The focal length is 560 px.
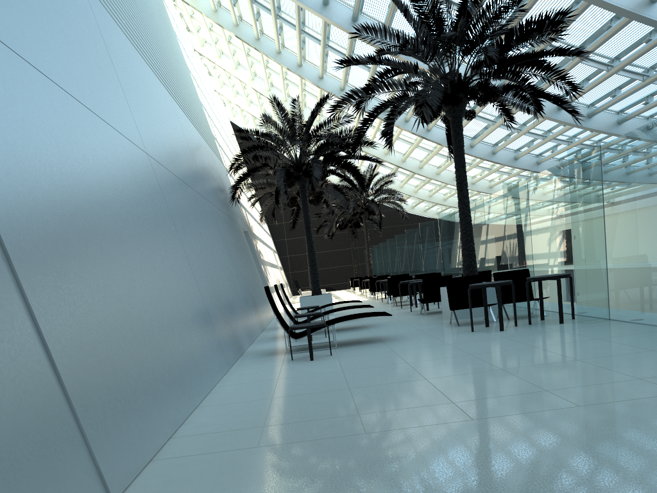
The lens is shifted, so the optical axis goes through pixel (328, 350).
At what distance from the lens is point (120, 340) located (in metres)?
4.43

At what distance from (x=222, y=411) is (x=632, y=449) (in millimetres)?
3642

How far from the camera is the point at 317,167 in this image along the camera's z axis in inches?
616

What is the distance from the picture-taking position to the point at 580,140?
63.5ft

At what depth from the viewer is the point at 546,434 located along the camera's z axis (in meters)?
3.69

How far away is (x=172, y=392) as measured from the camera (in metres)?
5.26

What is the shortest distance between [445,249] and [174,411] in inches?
526

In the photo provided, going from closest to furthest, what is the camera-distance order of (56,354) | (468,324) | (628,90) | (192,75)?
(56,354) → (468,324) → (628,90) → (192,75)

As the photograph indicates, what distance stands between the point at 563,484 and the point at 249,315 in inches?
412

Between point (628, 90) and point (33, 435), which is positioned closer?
point (33, 435)

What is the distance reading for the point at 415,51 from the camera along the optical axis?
33.6 ft

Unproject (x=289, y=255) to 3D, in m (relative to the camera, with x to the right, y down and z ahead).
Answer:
(-2.94, -7.11, 41.70)

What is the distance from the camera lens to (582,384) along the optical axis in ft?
16.1

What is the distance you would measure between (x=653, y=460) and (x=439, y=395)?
7.34 feet

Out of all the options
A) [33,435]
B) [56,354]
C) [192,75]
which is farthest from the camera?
[192,75]

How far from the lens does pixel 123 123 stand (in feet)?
23.4

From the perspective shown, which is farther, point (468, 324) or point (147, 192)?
point (468, 324)

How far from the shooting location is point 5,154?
11.8ft

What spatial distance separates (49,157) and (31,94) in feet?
1.90

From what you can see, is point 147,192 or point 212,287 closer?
point 147,192

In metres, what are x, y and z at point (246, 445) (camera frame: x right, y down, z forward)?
(-0.63, 0.73, 4.30)

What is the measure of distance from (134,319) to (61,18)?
365cm

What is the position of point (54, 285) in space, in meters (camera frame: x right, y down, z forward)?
(-1.77, -0.42, 3.63)
